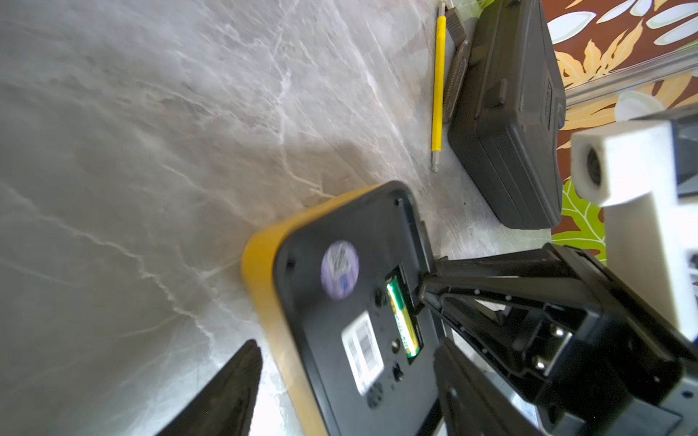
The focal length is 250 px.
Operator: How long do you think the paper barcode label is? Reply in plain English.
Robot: I'd say 34 millimetres.
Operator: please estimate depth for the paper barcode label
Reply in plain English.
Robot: About 122 millimetres from the camera.
